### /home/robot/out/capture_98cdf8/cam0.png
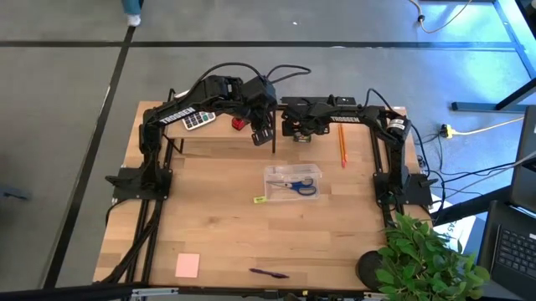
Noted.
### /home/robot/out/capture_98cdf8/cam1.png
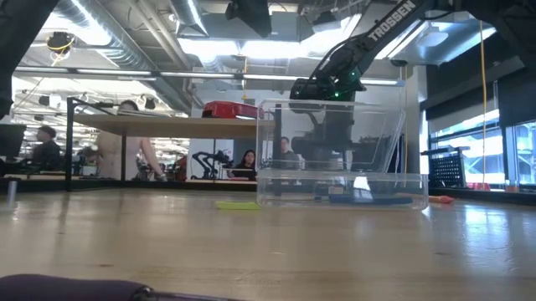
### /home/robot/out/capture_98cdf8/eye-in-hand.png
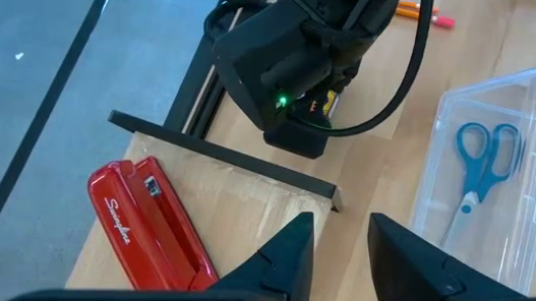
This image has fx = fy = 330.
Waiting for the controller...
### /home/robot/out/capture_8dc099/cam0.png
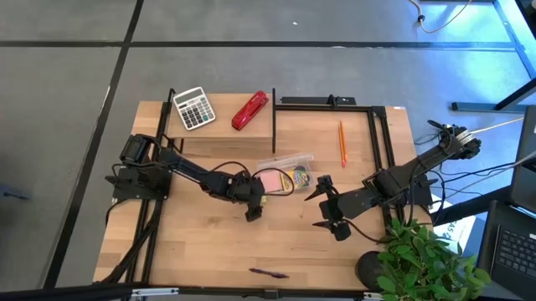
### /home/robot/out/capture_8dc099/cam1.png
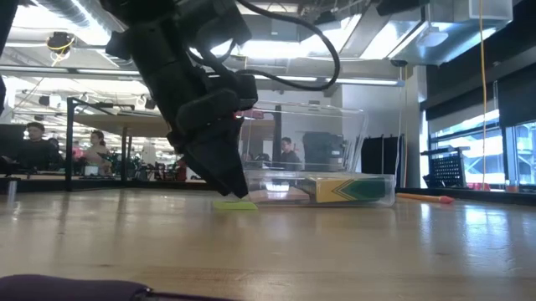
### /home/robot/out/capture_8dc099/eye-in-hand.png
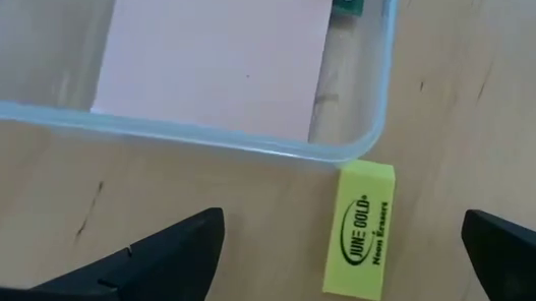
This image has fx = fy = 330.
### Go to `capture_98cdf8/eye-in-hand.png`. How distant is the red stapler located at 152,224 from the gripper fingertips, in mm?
178 millimetres

